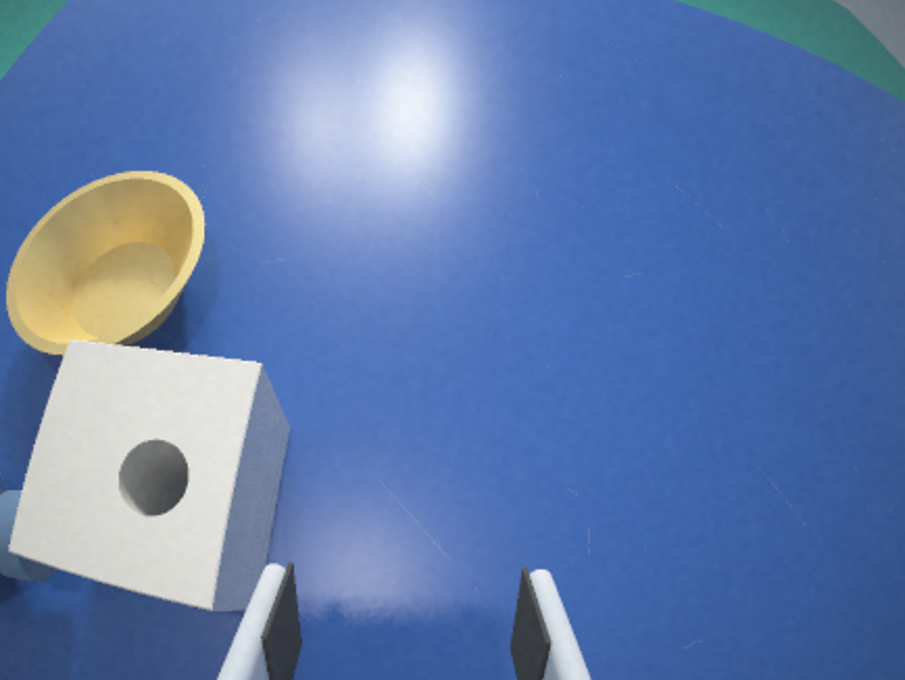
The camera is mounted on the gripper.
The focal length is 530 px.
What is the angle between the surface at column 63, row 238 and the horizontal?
58°

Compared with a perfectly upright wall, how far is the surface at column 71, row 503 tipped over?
90°

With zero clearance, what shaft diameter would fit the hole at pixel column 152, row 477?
2.1 cm

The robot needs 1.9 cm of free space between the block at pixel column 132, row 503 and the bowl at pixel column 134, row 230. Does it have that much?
No

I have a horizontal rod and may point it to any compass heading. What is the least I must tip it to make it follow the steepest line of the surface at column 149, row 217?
58°

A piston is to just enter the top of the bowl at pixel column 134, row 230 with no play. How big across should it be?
8.5 cm

